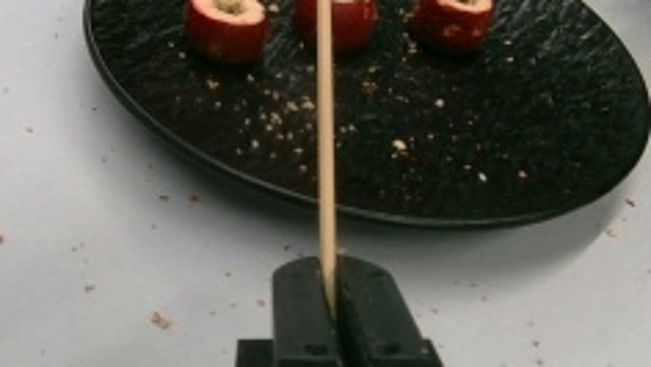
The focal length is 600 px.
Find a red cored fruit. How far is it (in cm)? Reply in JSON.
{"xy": [227, 23], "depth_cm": 20.0}
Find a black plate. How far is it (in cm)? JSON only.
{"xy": [495, 139], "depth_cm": 21.0}
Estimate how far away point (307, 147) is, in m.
0.191
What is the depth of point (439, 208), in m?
0.171
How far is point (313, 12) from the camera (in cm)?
22.3
